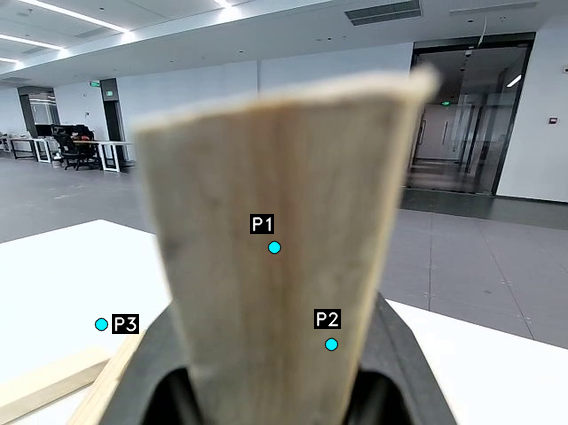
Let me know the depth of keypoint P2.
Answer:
It's about 61 mm away.
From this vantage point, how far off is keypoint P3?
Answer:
I'd estimate 340 mm.
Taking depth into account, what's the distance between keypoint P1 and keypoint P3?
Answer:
Just about 384 mm.
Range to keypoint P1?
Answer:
That's 53 mm.
